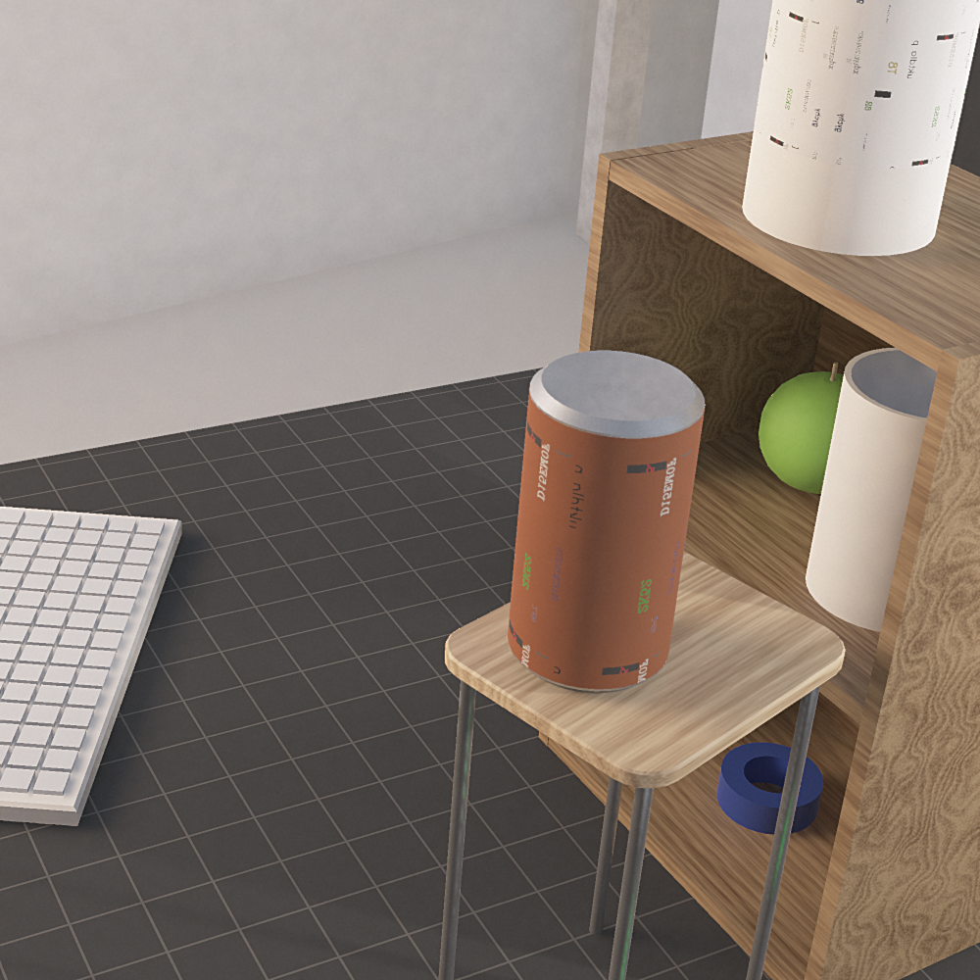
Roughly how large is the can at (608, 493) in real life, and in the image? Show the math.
Real size ≈ 13.3 cm
Opposite edges: (590, 692), (621, 352)
Size in the image = √((621 − 590)² + (692 − 352)²) = 341 px
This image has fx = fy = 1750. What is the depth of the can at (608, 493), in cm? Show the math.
Distance from the camera = focal length × real size ÷ size in the image = 1750 × 13.3 ÷ 341 = 68.3 cm
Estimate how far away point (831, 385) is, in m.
0.91
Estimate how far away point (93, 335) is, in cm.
361.1
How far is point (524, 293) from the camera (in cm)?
394.6
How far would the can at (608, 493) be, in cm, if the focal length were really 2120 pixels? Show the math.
Distance from the camera = focal length × real size ÷ size in the image = 2120 × 13.3 ÷ 341 = 82.7 cm
